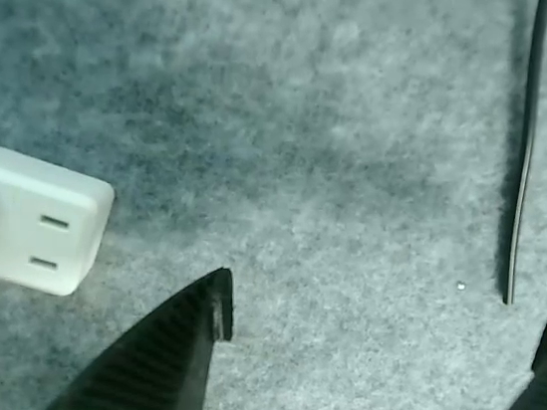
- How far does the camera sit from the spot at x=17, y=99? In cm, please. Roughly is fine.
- Close to 12 cm.
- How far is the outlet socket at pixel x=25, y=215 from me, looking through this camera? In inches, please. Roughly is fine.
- Depth: 4 in.
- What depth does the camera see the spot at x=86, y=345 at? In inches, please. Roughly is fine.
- Looks like 6 in.
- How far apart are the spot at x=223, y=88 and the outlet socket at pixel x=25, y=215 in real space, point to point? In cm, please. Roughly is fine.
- Straight line: 6 cm.
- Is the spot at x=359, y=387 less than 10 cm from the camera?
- no
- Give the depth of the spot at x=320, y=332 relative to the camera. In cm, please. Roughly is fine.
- The depth is 15 cm.
